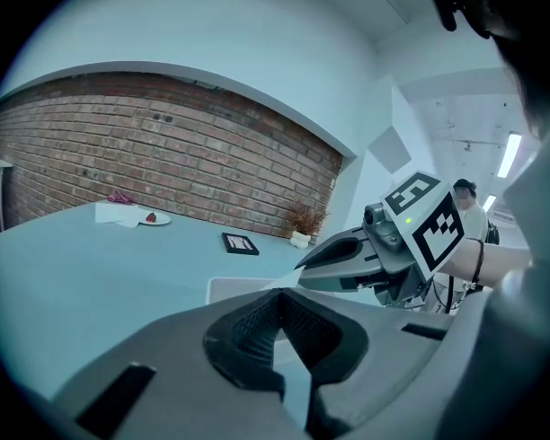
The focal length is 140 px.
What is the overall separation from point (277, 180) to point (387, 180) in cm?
86.6

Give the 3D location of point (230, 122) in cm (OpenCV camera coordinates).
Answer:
(-22.7, -49.5, 58.9)

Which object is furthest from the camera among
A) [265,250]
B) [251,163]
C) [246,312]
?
[251,163]

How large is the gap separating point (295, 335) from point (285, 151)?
80.8cm

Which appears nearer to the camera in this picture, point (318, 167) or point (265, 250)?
point (265, 250)

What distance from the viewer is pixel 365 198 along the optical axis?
2.571 ft

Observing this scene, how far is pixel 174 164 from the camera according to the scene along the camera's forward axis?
0.54 metres

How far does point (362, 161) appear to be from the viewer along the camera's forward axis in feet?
2.39

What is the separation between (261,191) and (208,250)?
1.488 ft

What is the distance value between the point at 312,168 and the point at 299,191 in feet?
0.58

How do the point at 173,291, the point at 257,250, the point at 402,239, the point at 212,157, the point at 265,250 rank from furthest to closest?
1. the point at 212,157
2. the point at 265,250
3. the point at 257,250
4. the point at 173,291
5. the point at 402,239

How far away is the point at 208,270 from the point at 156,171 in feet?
1.92

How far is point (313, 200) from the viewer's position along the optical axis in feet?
2.87

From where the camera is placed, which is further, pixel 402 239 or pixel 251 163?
pixel 251 163

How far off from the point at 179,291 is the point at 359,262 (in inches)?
10.99

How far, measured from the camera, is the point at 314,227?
71.9 cm

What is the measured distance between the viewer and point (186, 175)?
0.57 metres

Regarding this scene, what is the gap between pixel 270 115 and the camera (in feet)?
2.13

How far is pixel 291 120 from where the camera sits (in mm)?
695

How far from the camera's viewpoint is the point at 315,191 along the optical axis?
2.841 ft

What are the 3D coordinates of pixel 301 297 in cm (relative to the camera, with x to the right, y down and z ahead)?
(1.9, 5.7, 8.9)

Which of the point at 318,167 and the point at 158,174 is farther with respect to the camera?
the point at 318,167

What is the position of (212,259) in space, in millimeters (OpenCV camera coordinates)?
(-171, 106, 344)
